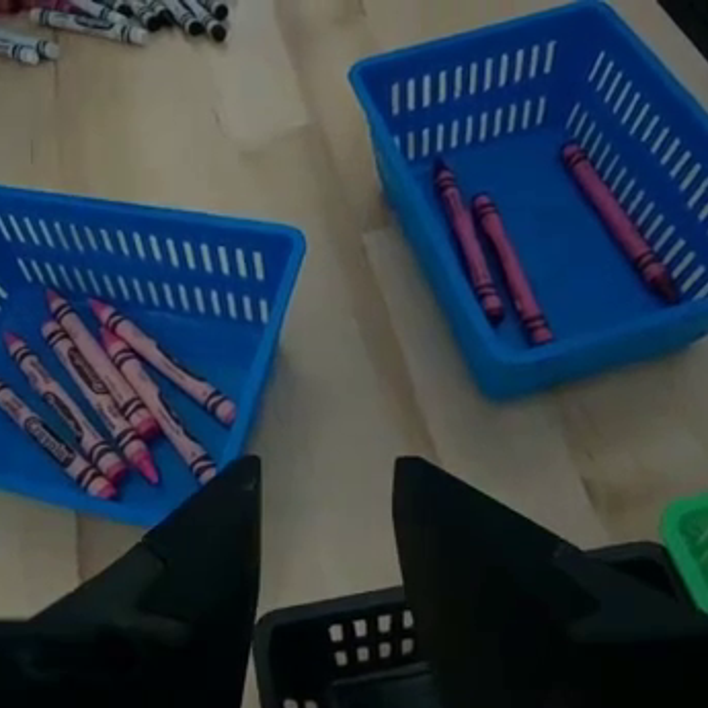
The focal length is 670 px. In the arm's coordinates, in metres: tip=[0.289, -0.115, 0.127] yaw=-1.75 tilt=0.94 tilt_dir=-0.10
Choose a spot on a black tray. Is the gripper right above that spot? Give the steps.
Black tray: pixel (366, 657)
Going straight down, the gripper lands at: (349, 613)
Gap right in the picture ≈ 0.004 m
Gap up in the picture ≈ -0.005 m
Picture right, in the arm's axes = (cos(yaw), sin(yaw)) = (cos(-1.75), sin(-1.75)) = (-0.178, -0.984)
Picture up, in the arm's axes = (-sin(yaw), cos(yaw)) = (0.984, -0.178)
Move = gap right × picture right + gap up × picture up = 0.004 × (-0.178, -0.984) + (-0.005) × (0.984, -0.178) = (-0.006, -0.003) m
New position = tip + move = (0.289, -0.115) + (-0.006, -0.003) = (0.283, -0.118) m
Distance to move = √((-0.006)² + (-0.003)²) = 0.007 m
Lined up (within 0.02 m)? 0.007 < 0.02, so yes
